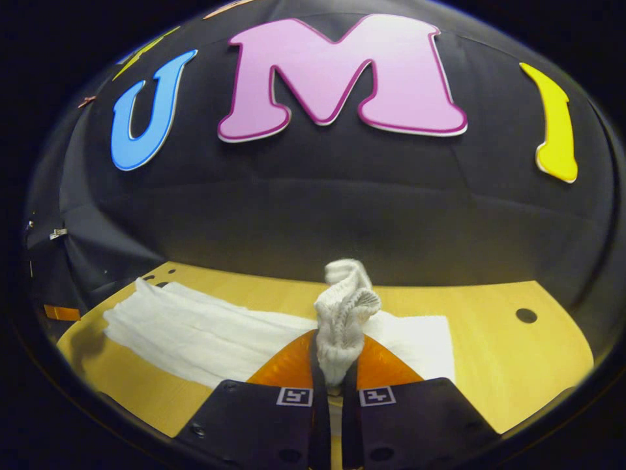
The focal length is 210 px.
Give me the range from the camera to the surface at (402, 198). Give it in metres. 0.288
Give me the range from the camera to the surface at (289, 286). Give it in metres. 0.420
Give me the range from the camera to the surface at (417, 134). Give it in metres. 0.232
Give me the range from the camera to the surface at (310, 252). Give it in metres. 0.383
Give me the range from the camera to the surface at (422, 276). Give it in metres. 0.360
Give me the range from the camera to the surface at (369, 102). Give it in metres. 0.222
